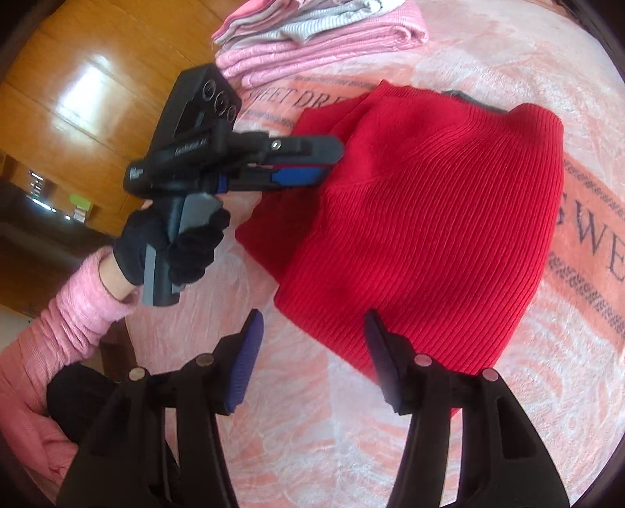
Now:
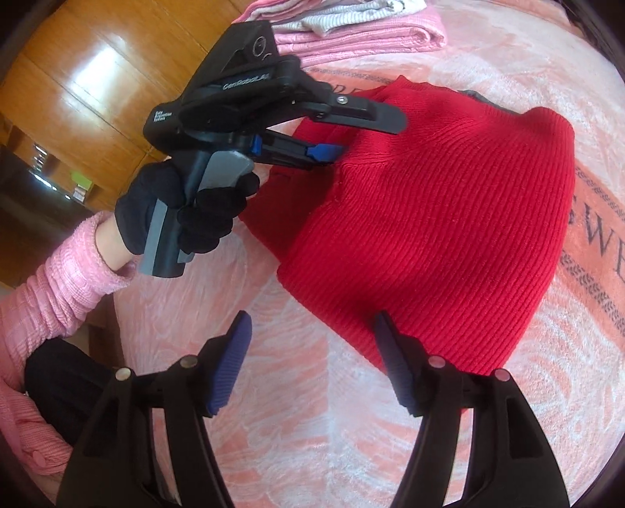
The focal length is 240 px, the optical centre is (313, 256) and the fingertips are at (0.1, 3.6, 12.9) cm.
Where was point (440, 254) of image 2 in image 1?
[422, 275]
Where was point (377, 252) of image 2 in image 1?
[362, 277]
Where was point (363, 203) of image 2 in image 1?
[348, 230]
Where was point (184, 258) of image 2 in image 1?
[177, 289]
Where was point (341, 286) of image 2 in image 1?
[331, 311]
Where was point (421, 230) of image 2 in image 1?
[404, 253]
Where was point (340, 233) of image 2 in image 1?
[326, 264]
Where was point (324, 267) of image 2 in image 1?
[315, 295]
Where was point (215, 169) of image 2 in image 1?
[189, 211]
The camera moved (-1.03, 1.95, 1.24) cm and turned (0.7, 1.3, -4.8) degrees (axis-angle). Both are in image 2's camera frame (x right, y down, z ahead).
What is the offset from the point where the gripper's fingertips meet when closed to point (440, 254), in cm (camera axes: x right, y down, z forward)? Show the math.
In image 1: (422, 275)
Lens distortion: noticeable, but triangulation still works here
Without the rotation = (422, 275) rotated by (-0.7, -1.3, 4.8) degrees = (414, 287)
Disparity in y = 287 - 254 = 33 px
Pixels from centre = 287 - 256 = 31 px
Depth = (focal length × move down - pixels from centre × move ahead) / disparity = (240 × 1.95 - 31 × 1.24) / 33 = (468 - 38.44) / 33 = 429.56 / 33 = 13.0 cm
Right of the camera ≈ 7.6 cm
Down from the camera ≈ -0.1 cm
Offset = (right, down, depth) - fingertips = (7.6, -0.1, 13.0) - (0.1, 3.6, 12.9) = (7.5, -3.7, 0.1) cm
Between the fingers? no
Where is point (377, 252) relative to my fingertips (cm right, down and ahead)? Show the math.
In image 1: (362, 277)
Lens distortion: small
Without the rotation = (362, 277) rotated by (-0.7, -1.3, 4.8) degrees = (354, 284)
Disparity in y = 284 - 252 = 32 px
Pixels from centre = 284 - 256 = 28 px
Depth = (focal length × move down - pixels from centre × move ahead) / disparity = (240 × 1.95 - 28 × 1.24) / 32 = (468 - 34.72) / 32 = 433.28 / 32 = 13.5 cm
Right of the camera = (x - centre x) × depth / focal length = (377 - 313) × 13.5 / 240 = 3.6 cm
Down from the camera = (y - centre y) × depth / focal length = (252 - 256) × 13.5 / 240 = -0.2 cm
Offset = (right, down, depth) - fingertips = (3.6, -0.2, 13.5) - (0.1, 3.6, 12.9) = (3.5, -3.8, 0.6) cm
Between the fingers? no
